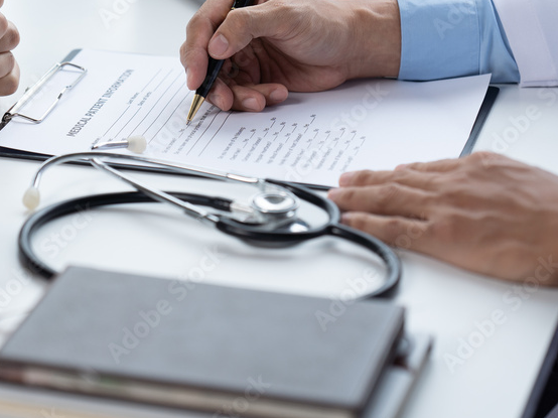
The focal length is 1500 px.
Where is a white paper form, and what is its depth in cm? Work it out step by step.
Position in the image: (255, 135)
Edge pixels: (13, 119), (468, 131)
Size in the image = sqrt((468 - 13)^2 + (131 - 119)^2) = 455 px
Actual size ≈ 29.8 cm
Depth = focal length * actual size / size in the image = 1500 * 29.8 / 455 = 98.2 cm
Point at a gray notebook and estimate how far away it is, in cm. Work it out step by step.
Position in the image: (205, 345)
Edge pixels: (15, 333), (387, 361)
Size in the image = sqrt((387 - 15)^2 + (361 - 333)^2) = 373 px
Actual size ≈ 17.7 cm
Depth = focal length * actual size / size in the image = 1500 * 17.7 / 373 = 71.2 cm
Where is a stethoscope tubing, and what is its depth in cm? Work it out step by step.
Position in the image: (224, 225)
Edge pixels: (30, 219), (396, 255)
Size in the image = sqrt((396 - 30)^2 + (255 - 219)^2) = 368 px
Actual size ≈ 20.6 cm
Depth = focal length * actual size / size in the image = 1500 * 20.6 / 368 = 84.0 cm
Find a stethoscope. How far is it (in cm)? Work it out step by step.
Position in the image: (218, 213)
Edge pixels: (30, 188), (396, 255)
Size in the image = sqrt((396 - 30)^2 + (255 - 188)^2) = 372 px
Actual size ≈ 21.1 cm
Depth = focal length * actual size / size in the image = 1500 * 21.1 / 372 = 85.1 cm
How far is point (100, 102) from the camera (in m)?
1.020
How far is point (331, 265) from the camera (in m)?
0.830
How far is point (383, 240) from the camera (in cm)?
84.2
